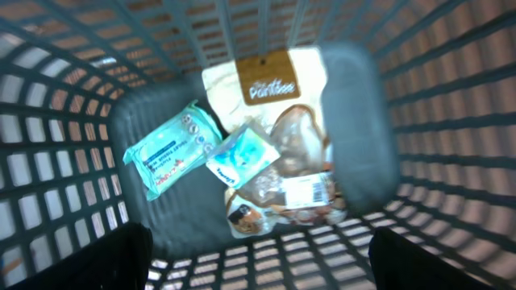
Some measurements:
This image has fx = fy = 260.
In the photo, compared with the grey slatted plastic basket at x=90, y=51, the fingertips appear lower.
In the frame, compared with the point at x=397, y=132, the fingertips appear lower.
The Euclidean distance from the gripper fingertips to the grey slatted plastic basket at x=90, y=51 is 8.9 inches.
